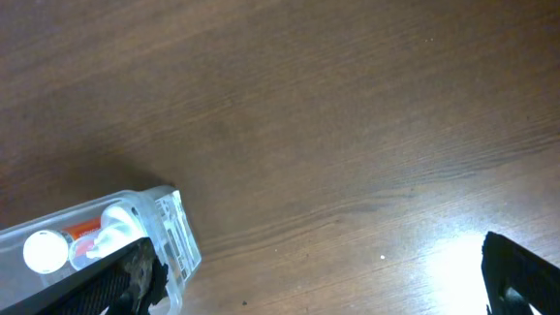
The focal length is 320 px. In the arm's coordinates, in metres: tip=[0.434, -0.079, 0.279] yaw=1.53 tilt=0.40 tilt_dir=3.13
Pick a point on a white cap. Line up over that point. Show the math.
White cap: at (46, 246)
Spot straight below the gripper: (311, 162)
Offset right in the picture ~ -0.213 m
Offset up in the picture ~ -0.056 m
Picture right, in the arm's axes = (cos(yaw), sin(yaw)) = (cos(1.53), sin(1.53)) = (0.041, 0.999)
Picture up, in the arm's axes = (-sin(yaw), cos(yaw)) = (-0.999, 0.041)
Move = offset right * picture right + offset up * picture up = -0.213 * (0.041, 0.999) + (-0.056) * (-0.999, 0.041) = (0.047, -0.215) m
New position = tip + move = (0.434, -0.079) + (0.047, -0.215) = (0.481, -0.294) m
Distance to move = sqrt(0.047**2 + (-0.215)**2) = 0.220 m
Lined up before the move (within 0.02 m)? 0.220 >= 0.02, so no
